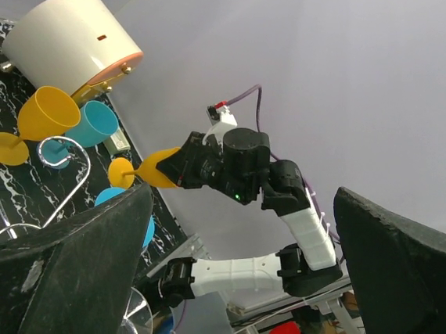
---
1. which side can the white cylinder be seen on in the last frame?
left
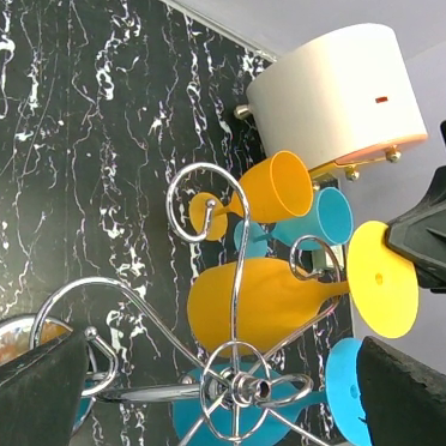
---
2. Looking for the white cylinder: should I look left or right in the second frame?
right
